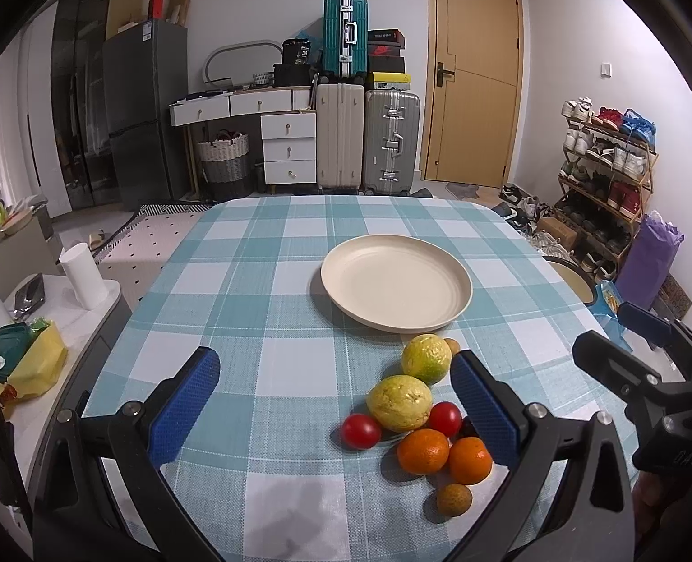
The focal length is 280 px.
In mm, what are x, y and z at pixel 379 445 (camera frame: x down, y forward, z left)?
(158, 230, -33)

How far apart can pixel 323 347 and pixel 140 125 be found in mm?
2142

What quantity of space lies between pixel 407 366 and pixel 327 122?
1.776 metres

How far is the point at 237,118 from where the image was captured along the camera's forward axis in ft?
5.843

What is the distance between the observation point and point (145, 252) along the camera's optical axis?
1.394 metres

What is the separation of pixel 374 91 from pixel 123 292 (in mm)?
1962

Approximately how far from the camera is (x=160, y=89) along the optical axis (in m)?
1.251

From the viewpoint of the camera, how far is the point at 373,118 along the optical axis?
1.629m

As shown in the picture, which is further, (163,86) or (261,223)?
(163,86)

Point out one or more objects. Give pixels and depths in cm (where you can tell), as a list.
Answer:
- cream plate (396,283): 42.4 cm
- paper roll (83,276)
- yellow citrus (399,402): 22.8 cm
- green citrus (426,357): 26.1 cm

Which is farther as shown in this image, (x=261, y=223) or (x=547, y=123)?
(x=547, y=123)

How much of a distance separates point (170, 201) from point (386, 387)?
209.9cm

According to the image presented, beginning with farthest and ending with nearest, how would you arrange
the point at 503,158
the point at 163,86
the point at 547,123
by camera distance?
the point at 503,158 > the point at 547,123 > the point at 163,86

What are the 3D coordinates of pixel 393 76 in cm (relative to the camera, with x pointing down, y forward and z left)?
(-143.3, 155.1, -35.3)

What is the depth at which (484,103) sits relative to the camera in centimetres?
211.1

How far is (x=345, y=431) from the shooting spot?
0.221 m

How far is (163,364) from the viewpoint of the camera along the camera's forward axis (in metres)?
0.271

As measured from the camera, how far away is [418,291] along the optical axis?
1.351ft
